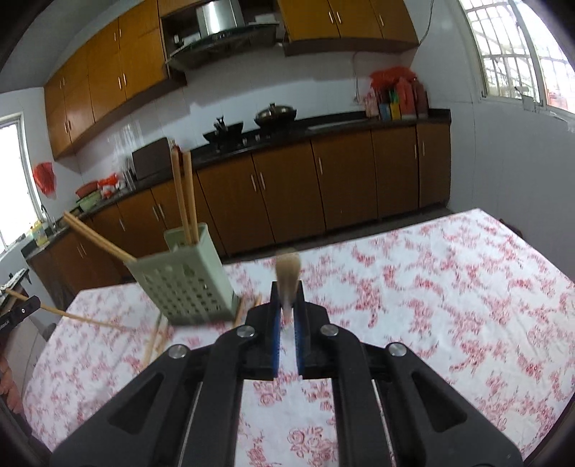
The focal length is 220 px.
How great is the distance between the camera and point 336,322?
0.918 ft

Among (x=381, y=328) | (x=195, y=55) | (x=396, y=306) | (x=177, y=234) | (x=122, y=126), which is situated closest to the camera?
(x=381, y=328)

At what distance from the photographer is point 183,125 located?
1.637 metres

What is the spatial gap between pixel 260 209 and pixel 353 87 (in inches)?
54.54

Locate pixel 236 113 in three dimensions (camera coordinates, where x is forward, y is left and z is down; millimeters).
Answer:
(1648, 428, -1029)

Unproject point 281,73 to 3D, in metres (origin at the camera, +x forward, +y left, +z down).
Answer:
(1.514, 0.042, -1.363)

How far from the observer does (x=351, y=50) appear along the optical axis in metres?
1.388

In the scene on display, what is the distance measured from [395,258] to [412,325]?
0.150 m

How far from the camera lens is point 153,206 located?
1383 millimetres

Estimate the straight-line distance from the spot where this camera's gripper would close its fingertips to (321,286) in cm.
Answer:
23.0

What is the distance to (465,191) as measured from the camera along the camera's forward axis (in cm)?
131.2

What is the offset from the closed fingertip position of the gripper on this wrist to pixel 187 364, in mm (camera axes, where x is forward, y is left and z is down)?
(-68, 36, 8)

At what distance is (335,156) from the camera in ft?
4.422

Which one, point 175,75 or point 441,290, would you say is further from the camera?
point 175,75

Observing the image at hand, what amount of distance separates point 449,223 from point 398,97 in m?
1.564

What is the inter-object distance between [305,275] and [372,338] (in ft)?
0.551

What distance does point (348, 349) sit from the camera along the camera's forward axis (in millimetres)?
67

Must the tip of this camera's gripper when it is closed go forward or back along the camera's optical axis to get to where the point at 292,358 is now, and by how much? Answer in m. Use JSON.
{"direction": "forward", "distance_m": 0.114}

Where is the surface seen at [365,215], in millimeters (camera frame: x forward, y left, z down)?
(1569, -586, -140)

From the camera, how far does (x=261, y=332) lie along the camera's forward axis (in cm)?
8.3

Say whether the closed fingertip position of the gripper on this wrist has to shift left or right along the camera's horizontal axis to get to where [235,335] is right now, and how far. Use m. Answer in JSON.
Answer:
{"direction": "left", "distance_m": 0.020}

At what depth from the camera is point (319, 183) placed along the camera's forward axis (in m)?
1.427

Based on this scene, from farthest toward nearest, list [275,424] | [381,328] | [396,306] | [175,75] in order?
[175,75], [396,306], [381,328], [275,424]

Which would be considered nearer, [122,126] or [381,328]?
[381,328]

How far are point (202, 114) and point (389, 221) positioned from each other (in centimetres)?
180.3

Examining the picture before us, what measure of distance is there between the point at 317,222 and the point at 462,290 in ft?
4.356

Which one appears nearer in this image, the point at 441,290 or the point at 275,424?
the point at 275,424
